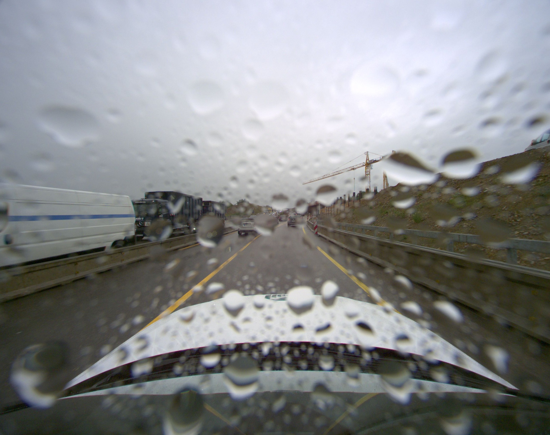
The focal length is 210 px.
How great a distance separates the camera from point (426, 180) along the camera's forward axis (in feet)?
62.3

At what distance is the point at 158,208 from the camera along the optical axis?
55.9 ft

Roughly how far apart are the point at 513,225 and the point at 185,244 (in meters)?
14.2

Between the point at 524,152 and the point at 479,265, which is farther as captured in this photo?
the point at 524,152

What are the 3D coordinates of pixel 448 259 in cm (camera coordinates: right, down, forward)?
(315, 79, 383)

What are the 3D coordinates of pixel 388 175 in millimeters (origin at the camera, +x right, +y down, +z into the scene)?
(32569, -11863, 61327)

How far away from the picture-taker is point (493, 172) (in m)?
12.0

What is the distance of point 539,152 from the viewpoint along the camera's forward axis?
36.8 ft

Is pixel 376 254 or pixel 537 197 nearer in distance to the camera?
pixel 376 254

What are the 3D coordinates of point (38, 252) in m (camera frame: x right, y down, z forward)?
(-5.90, 0.86, 5.05)

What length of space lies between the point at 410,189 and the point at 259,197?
24.5 metres

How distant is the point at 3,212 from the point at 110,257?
2425 millimetres

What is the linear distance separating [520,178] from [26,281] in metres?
18.3

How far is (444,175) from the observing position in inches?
682

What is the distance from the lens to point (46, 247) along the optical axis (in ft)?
17.2

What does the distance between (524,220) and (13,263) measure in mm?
15106

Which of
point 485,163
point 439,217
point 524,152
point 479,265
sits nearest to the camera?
point 479,265

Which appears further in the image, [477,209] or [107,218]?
[477,209]

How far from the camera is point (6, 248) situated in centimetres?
451

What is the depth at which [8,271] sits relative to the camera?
402 centimetres

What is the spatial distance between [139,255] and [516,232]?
1330 cm

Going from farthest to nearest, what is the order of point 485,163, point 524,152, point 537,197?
point 485,163, point 524,152, point 537,197

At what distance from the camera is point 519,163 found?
1125cm
